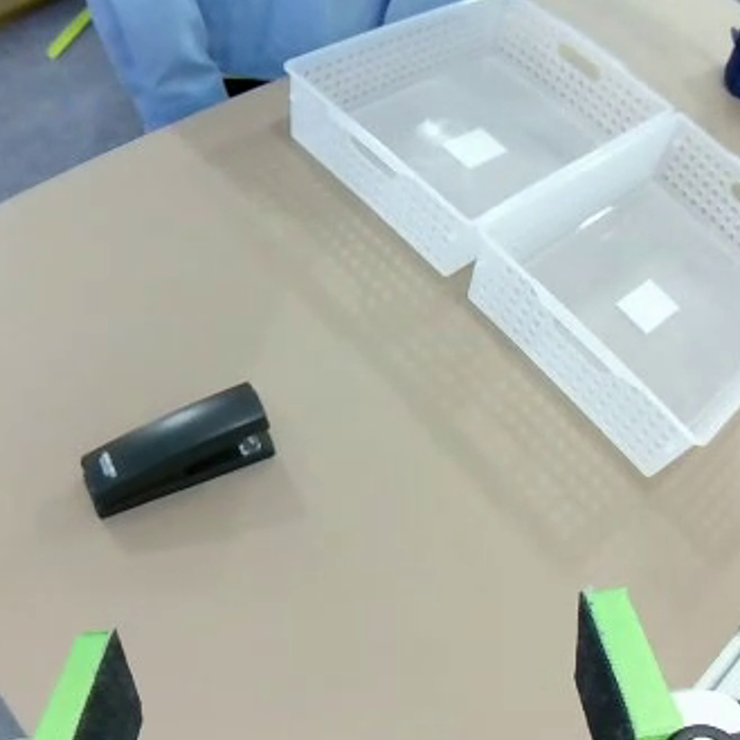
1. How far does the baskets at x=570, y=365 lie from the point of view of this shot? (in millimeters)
545 mm
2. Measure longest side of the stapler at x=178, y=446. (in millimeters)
114 mm
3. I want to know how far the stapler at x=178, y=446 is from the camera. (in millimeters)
477 mm
